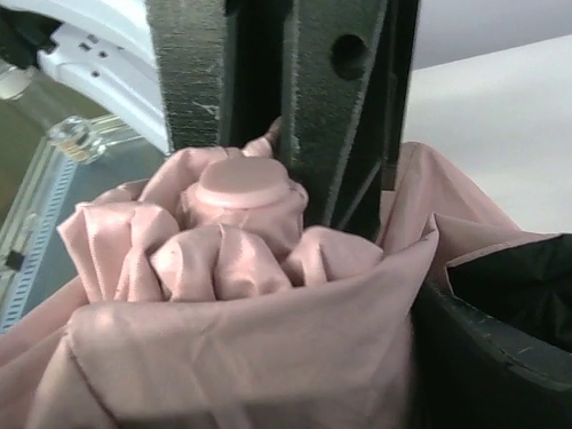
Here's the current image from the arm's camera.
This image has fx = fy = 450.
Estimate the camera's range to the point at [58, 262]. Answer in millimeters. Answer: 732
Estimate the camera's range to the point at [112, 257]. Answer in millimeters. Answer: 84
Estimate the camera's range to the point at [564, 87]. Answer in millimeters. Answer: 541
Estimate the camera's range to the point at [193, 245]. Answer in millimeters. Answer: 79
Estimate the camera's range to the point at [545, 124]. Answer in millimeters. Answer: 525
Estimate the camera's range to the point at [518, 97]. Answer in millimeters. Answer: 559
